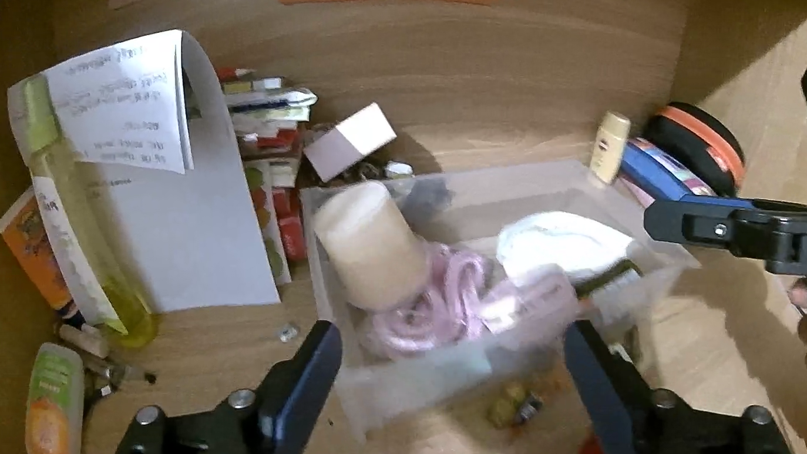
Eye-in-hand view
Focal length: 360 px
- Looking at a transparency of this image from the side where it reads correctly, is the white cloth at (565, 240) to the right or left?
= right
- In a horizontally flipped, selfie-style version of this photo, is the white cloth at (565, 240) on the left or right?
= left
